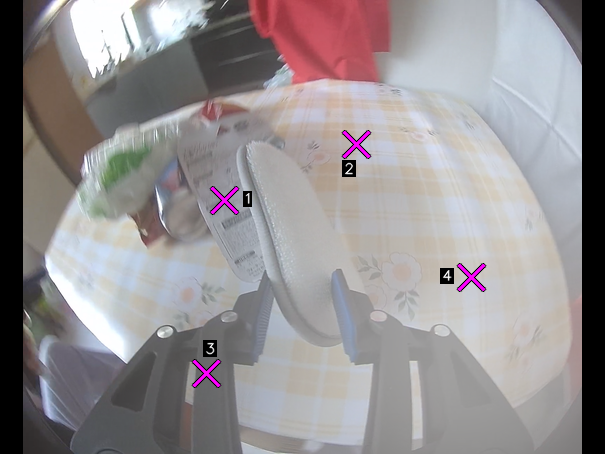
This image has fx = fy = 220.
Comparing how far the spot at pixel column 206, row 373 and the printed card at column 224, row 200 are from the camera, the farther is the printed card at column 224, row 200.
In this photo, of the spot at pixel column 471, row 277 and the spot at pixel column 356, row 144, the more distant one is the spot at pixel column 356, row 144.
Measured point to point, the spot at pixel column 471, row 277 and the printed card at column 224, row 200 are 0.251 m apart.
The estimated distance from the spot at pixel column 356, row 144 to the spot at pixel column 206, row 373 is 0.299 m.
